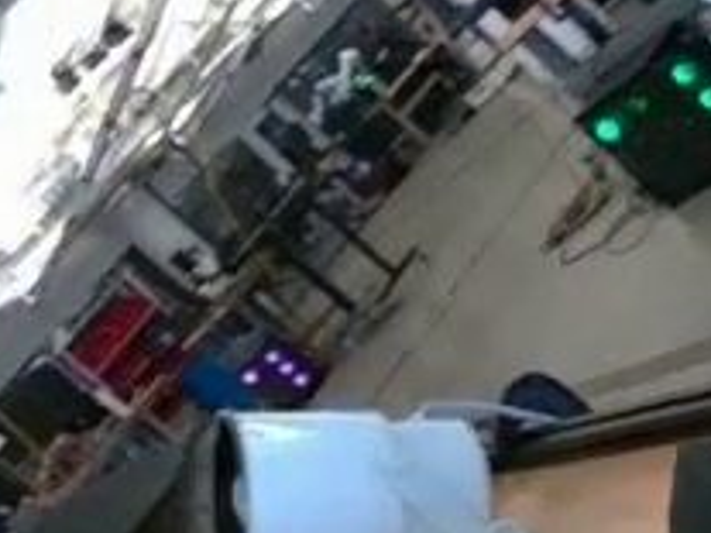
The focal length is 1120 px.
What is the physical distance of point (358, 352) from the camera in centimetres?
555.0

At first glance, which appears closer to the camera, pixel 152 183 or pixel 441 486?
pixel 441 486

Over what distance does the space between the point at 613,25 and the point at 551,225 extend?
121.7 cm

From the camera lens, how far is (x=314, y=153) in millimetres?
5258

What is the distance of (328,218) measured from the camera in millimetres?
5341

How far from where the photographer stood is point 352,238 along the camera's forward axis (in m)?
5.368

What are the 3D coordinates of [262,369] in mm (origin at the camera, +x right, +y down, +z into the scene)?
(-440, 489, 5268)

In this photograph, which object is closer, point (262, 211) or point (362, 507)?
point (362, 507)

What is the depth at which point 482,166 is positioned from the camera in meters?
5.452

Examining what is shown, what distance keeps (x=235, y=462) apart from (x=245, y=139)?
461.3cm

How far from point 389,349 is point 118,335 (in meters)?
1.279

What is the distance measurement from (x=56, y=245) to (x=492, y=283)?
200.0cm

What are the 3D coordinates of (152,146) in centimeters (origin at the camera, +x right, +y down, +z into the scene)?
(-93.6, -55.1, 516.1)

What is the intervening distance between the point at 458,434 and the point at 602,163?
4359 millimetres

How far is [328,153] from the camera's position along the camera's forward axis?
528.6 centimetres

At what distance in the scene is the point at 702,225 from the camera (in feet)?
11.855

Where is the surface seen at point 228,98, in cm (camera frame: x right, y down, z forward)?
(-59.2, -77.9, 521.5)

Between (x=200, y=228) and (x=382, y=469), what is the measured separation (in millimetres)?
4642

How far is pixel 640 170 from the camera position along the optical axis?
3.904 meters

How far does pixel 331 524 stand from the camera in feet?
2.050
